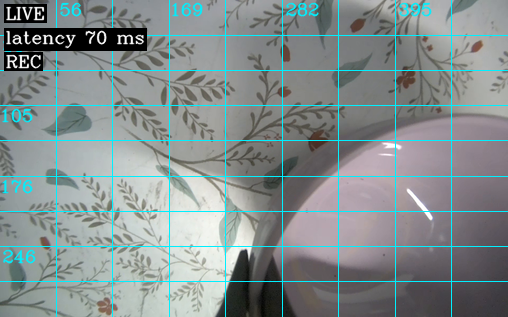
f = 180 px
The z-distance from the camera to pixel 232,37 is twelve centimetres.
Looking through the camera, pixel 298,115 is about thirteen centimetres away.
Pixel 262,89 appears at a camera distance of twelve centimetres.
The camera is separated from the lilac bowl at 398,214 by thirteen centimetres.
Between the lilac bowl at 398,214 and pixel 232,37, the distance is sixteen centimetres.
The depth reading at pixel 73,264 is thirteen centimetres.
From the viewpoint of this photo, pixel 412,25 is twelve centimetres away.
